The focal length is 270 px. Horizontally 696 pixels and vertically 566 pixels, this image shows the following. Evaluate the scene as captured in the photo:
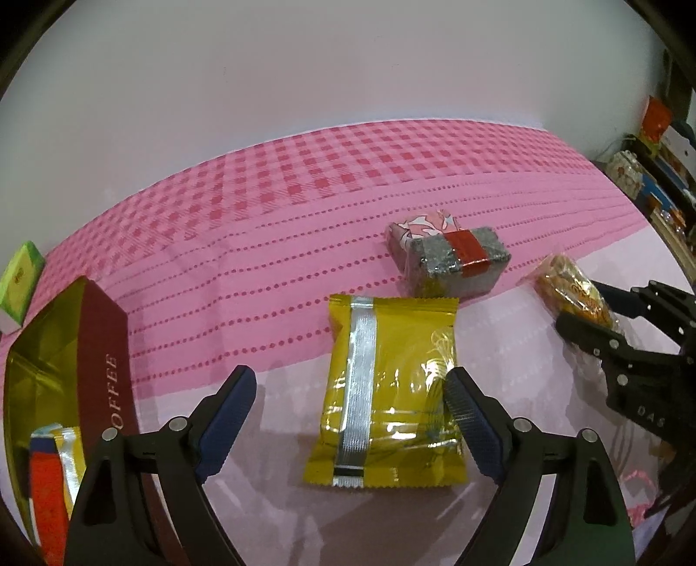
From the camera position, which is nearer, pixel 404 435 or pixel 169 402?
pixel 404 435

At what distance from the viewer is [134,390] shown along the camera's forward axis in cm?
12.6

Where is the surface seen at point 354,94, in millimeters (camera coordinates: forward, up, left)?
(283, 266, -8)

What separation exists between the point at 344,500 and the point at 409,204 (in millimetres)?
209

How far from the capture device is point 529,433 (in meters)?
0.060

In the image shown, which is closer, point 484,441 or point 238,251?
point 484,441

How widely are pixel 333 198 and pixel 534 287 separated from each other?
175mm

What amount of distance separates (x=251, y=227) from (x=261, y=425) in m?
0.148

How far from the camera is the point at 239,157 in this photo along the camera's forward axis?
0.914 feet

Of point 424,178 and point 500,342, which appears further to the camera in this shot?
point 424,178

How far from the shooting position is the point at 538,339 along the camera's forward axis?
0.448ft

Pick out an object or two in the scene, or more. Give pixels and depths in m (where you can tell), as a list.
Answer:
- yellow foil packet (385, 387): 0.108 m
- pink cloth (304, 183): 0.230 m
- open red coffee box (102, 361)

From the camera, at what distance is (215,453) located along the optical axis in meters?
0.065

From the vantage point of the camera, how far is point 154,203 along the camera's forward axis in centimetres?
24.5

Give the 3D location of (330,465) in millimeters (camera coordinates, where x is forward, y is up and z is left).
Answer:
(92, -69, 7)

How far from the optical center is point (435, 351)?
0.386ft

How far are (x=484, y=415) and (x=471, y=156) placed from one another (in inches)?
11.63

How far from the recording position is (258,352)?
14.2 cm
